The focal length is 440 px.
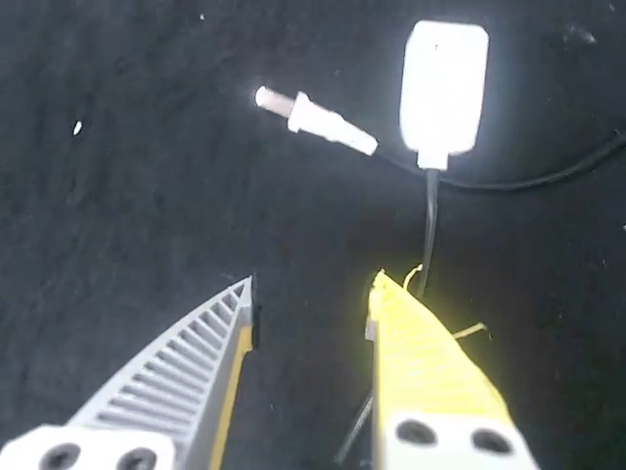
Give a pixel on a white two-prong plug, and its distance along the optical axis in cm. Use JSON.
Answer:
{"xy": [315, 117], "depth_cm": 20.0}

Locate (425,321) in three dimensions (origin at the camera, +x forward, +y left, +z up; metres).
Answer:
(0.109, -0.030, -0.023)

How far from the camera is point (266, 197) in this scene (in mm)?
200

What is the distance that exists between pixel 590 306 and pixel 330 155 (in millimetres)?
132

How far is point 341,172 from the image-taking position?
7.90 inches

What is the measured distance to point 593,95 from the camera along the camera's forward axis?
0.657ft

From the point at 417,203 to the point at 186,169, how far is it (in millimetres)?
105

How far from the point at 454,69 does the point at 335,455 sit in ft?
0.560

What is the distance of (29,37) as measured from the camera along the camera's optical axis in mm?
205

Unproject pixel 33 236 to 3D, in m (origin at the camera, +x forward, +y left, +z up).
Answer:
(0.200, 0.120, -0.004)

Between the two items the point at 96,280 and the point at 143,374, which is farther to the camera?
the point at 96,280

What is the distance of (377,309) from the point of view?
0.382 feet

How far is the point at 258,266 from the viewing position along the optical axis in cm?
19.9

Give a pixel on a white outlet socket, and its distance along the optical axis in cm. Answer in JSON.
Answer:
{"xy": [445, 86], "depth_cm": 18.4}

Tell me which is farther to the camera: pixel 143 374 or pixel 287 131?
pixel 287 131

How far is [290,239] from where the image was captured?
0.653 ft

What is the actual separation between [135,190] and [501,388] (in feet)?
0.600

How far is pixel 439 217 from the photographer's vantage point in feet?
0.652
